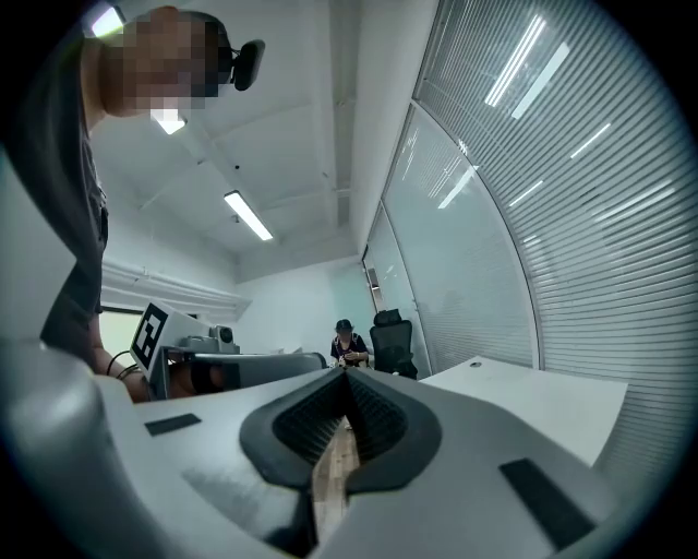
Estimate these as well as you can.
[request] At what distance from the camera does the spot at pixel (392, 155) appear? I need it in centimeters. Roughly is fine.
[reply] approx. 118 centimeters
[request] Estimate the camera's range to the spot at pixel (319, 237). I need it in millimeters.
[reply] approx. 3872 millimeters
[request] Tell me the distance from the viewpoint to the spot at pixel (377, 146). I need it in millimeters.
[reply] approx. 1362 millimeters
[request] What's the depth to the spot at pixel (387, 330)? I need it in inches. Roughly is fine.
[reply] approx. 70 inches
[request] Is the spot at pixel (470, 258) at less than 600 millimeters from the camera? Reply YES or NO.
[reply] NO
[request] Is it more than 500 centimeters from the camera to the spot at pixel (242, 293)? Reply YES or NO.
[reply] NO
